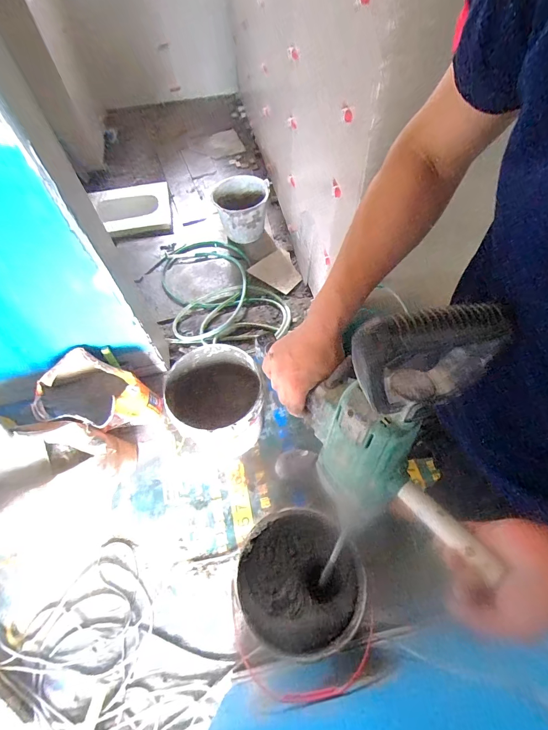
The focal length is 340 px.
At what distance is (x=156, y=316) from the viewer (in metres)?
1.711

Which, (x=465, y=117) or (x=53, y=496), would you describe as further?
(x=53, y=496)

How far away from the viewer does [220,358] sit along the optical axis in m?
1.190

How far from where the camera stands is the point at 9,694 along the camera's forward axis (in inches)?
37.90

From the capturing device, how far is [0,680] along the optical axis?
0.977m

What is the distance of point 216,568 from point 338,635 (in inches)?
19.50

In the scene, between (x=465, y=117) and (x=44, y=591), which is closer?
(x=465, y=117)

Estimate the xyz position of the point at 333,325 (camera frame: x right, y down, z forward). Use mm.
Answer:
(70, -46, 403)

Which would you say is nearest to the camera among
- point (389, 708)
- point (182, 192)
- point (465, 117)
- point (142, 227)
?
point (465, 117)

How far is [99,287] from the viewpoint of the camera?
100.3 cm

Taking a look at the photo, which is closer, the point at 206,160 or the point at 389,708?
the point at 389,708

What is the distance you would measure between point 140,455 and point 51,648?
599mm

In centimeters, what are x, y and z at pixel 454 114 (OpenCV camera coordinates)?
(16.9, -23.5, 32.1)

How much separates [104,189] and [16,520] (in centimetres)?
179.3

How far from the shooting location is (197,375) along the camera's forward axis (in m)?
1.177

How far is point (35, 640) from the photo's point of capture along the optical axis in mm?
1036

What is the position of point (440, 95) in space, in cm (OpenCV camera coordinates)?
(15.7, -25.4, 32.4)

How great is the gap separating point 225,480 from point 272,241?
1320 millimetres

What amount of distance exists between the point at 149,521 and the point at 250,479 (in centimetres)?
37.3

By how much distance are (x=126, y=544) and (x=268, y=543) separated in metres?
0.578

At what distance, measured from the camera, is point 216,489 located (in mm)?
1234

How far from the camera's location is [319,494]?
4.000ft

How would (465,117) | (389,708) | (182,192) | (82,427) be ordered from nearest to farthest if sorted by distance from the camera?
(465,117), (389,708), (82,427), (182,192)
